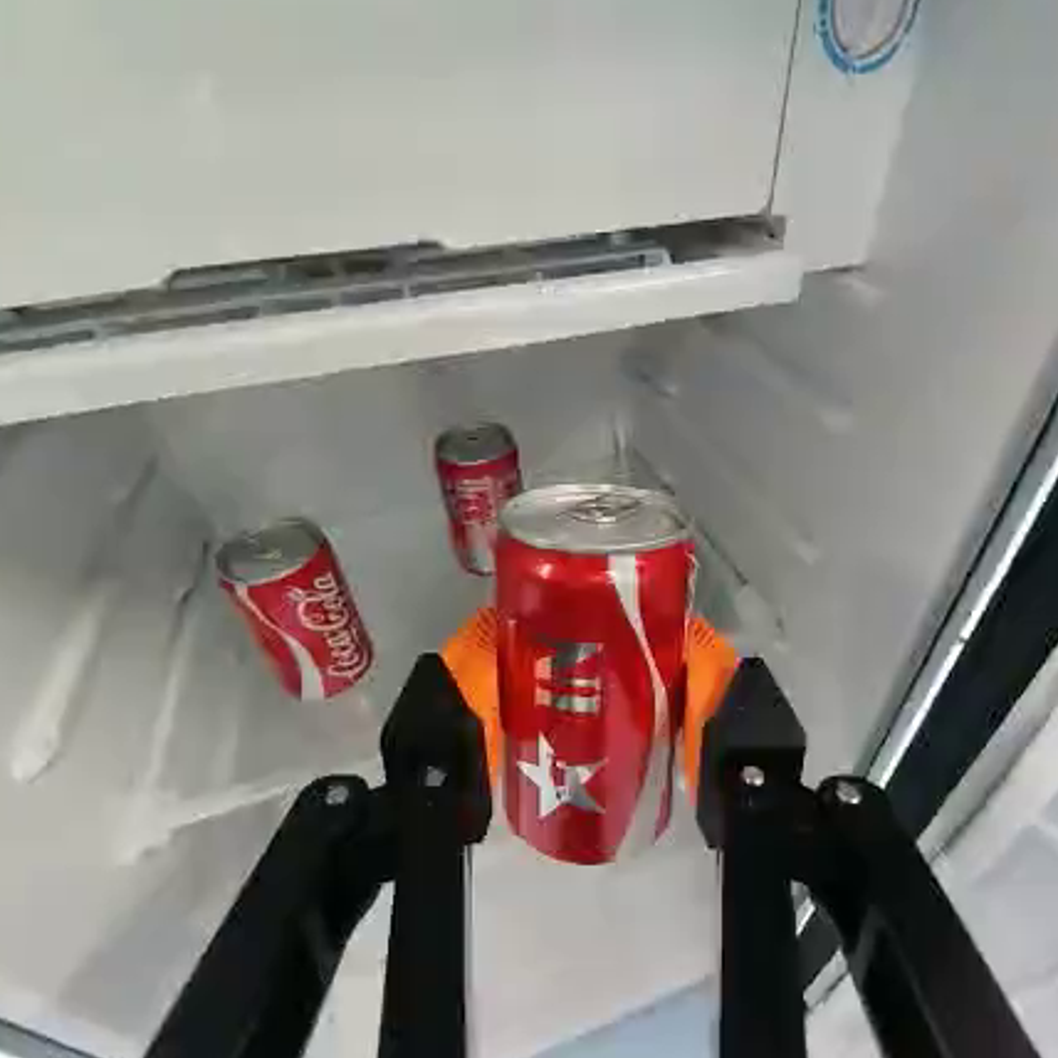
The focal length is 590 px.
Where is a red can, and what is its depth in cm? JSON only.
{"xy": [283, 572], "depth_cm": 30.8}
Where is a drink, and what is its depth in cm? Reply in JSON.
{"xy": [473, 458], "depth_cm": 39.0}
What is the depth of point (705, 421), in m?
0.423
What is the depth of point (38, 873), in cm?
24.0
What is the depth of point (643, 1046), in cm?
53.8
